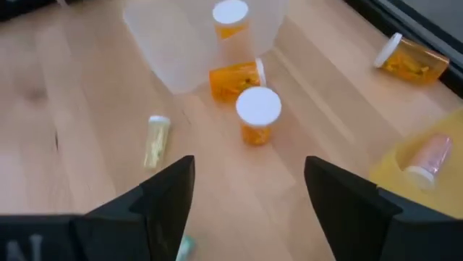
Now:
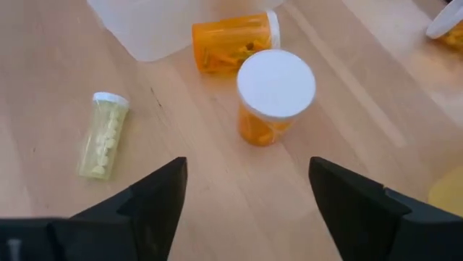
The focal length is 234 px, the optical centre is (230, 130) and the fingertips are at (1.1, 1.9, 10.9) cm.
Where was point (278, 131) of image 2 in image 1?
[263, 134]
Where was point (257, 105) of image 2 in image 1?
[248, 119]
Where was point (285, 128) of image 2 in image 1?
[267, 132]
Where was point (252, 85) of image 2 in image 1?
[245, 108]
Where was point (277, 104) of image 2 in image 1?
[259, 118]
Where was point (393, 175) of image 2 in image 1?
[347, 161]
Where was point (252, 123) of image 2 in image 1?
[248, 131]
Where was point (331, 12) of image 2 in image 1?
[305, 52]
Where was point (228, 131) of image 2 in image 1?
[235, 137]
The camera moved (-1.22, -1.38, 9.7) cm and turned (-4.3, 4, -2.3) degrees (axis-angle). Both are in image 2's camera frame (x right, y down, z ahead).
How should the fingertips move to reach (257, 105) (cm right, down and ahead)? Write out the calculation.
Same point in image 1: (248, 119)
Lens distortion: small
With the camera's turn undone = (248, 119) rotated by (4.3, -4, 2.3) degrees = (232, 102)
Parallax in x = 232 - 257 = -25 px
Pixels from centre = 232 - 230 = 2 px
Depth = (focal length * move right - pixels from centre * move ahead) / parallax = (234 * (-1.22) - 2 * 9.7) / (-25) = (-285.48 - 19.4) / (-25) = -304.88 / (-25) = 12.2 cm
Right of the camera = (x - centre x) * depth / focal length = (257 - 230) * 12.2 / 234 = 1.4 cm
Down from the camera = (y - centre y) * depth / focal length = (105 - 130) * 12.2 / 234 = -1.3 cm
Offset = (right, down, depth) - fingertips = (1.4, -1.3, 12.2) - (1.1, 1.9, 10.9) = (0.3, -3.2, 1.3) cm
Between the fingers? no
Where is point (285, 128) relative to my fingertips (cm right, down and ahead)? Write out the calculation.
Same point in image 1: (267, 132)
Lens distortion: small
With the camera's turn undone = (267, 132) rotated by (4.3, -4, 2.3) degrees = (251, 116)
Parallax in x = 251 - 285 = -34 px
Pixels from centre = 251 - 230 = 21 px
Depth = (focal length * move right - pixels from centre * move ahead) / parallax = (234 * (-1.22) - 21 * 9.7) / (-34) = (-285.48 - 203.7) / (-34) = -489.18 / (-34) = 14.4 cm
Right of the camera = (x - centre x) * depth / focal length = (285 - 230) * 14.4 / 234 = 3.4 cm
Down from the camera = (y - centre y) * depth / focal length = (128 - 130) * 14.4 / 234 = -0.1 cm
Offset = (right, down, depth) - fingertips = (3.4, -0.1, 14.4) - (1.1, 1.9, 10.9) = (2.3, -2.0, 3.5) cm
Between the fingers? no
